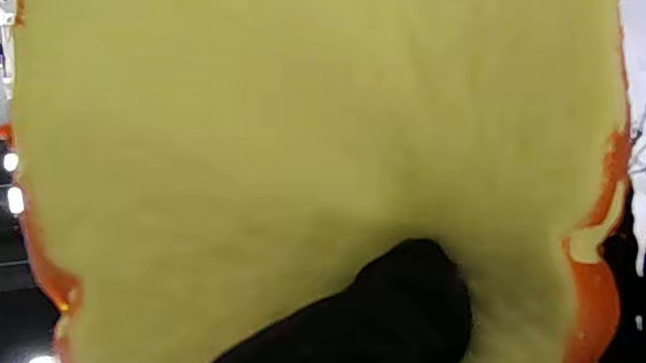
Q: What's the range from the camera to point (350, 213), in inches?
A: 4.3 inches.
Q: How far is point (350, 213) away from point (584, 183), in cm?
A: 4.0 centimeters.
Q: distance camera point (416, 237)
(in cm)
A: 10.8 centimeters.
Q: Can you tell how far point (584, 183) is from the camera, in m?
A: 0.093 meters.
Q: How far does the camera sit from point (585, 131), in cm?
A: 9.3 centimeters.
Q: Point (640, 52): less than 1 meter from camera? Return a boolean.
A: True
